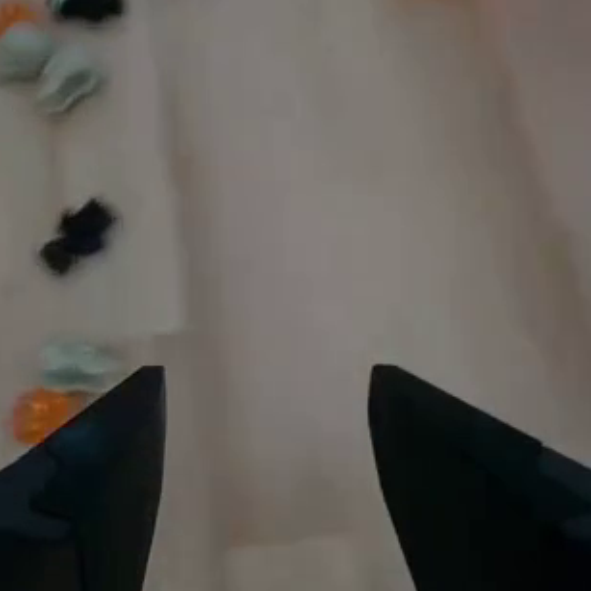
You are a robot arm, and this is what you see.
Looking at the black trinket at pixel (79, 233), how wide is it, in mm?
20 millimeters
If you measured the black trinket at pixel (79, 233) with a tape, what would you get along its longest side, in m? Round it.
I'd say 0.03 meters.
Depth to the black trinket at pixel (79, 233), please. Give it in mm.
That's 254 millimeters.
